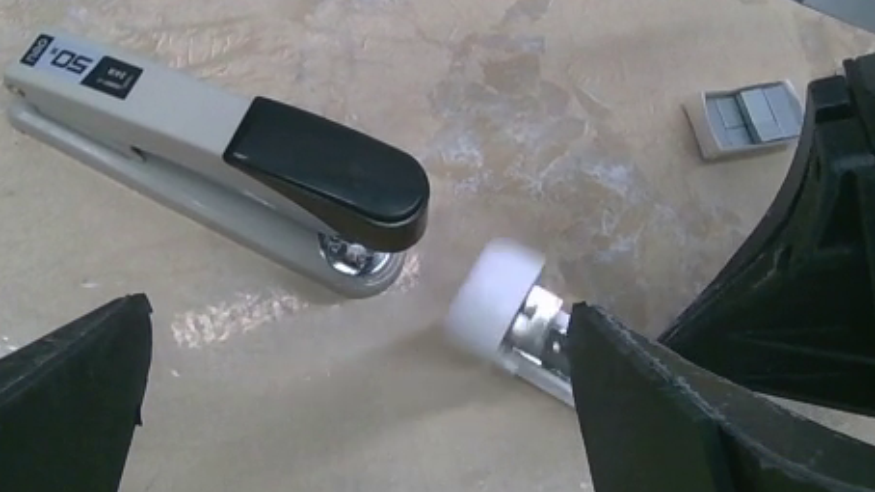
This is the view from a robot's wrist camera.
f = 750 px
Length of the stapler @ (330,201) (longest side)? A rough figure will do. 14 centimetres
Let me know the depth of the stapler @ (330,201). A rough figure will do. 23 centimetres
